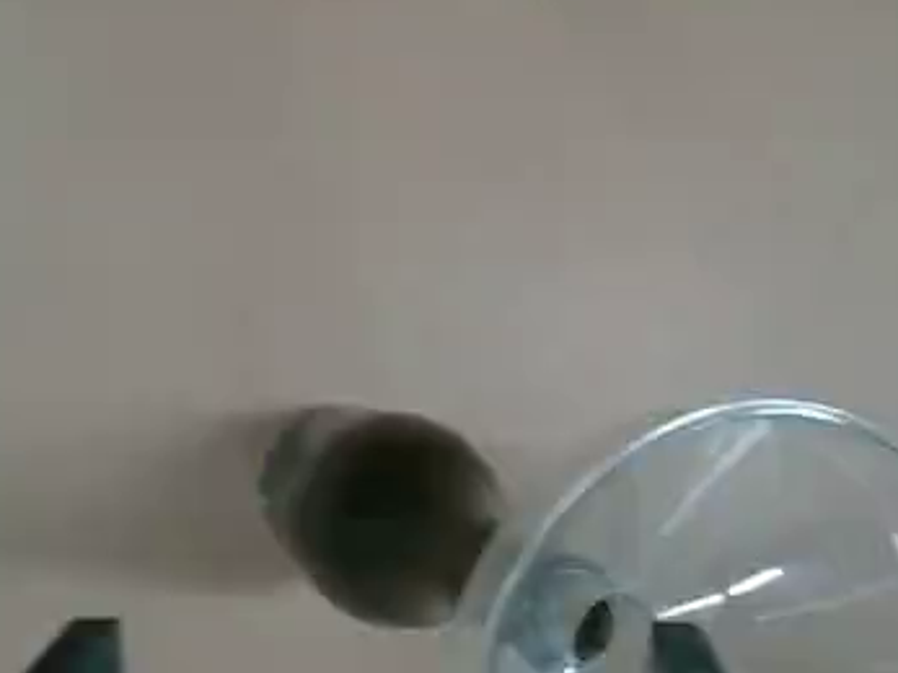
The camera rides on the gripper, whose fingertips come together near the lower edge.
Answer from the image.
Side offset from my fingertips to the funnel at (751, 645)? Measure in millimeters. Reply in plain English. Relative to the jaws, the side-to-side position of the funnel at (751, 645) is 115 mm to the right.
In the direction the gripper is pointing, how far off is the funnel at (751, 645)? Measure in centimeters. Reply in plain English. The funnel at (751, 645) lies ahead of the gripper tips, along the gripper axis, by 19.4 cm.
